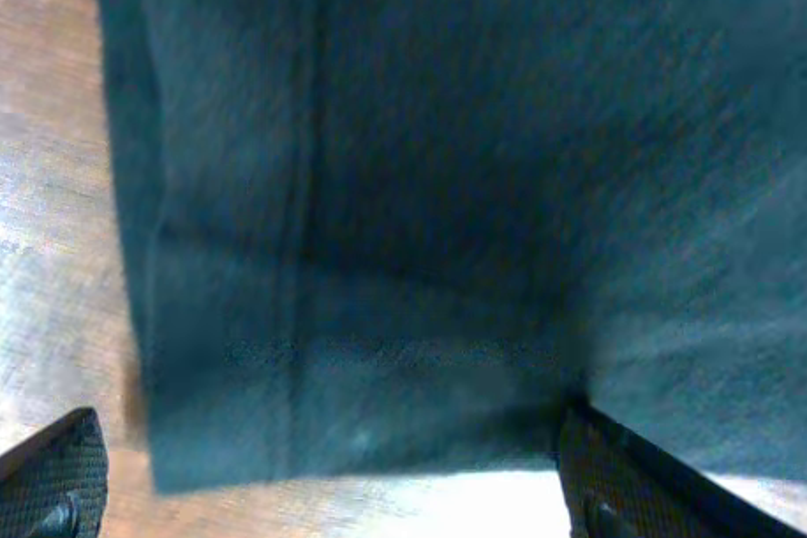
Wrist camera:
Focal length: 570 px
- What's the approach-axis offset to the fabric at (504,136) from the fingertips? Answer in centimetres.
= 1.2
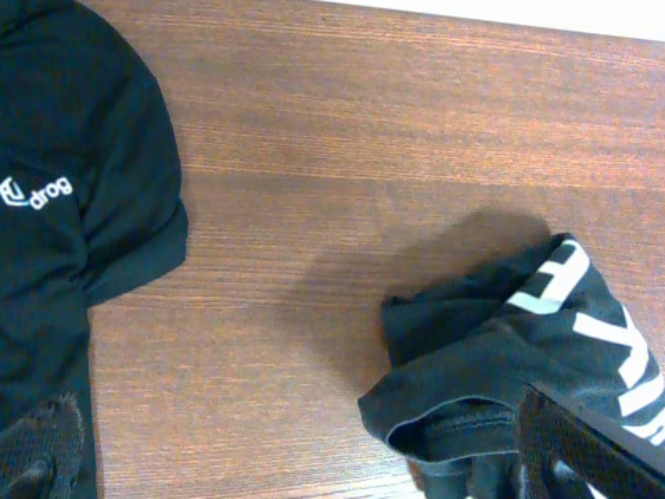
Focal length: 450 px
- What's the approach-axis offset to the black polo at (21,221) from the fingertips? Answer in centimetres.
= 21.1
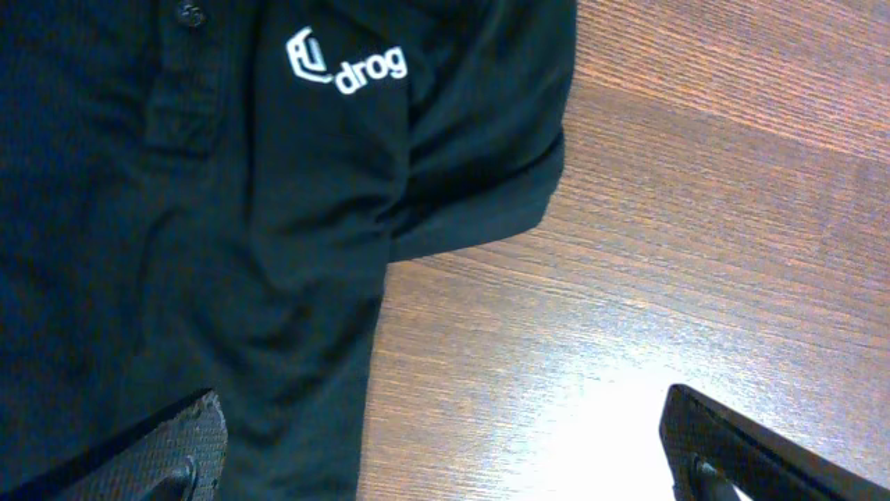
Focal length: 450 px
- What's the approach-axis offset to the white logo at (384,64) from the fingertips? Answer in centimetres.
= 12.6
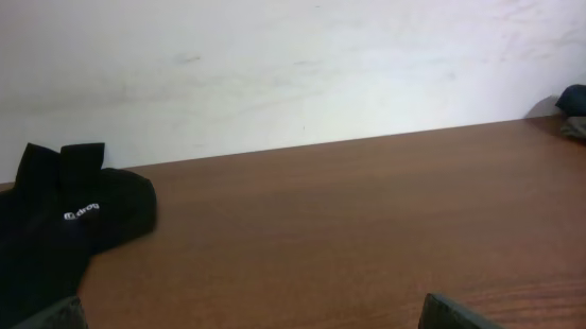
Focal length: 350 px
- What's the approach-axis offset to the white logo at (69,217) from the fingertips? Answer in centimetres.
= 31.9
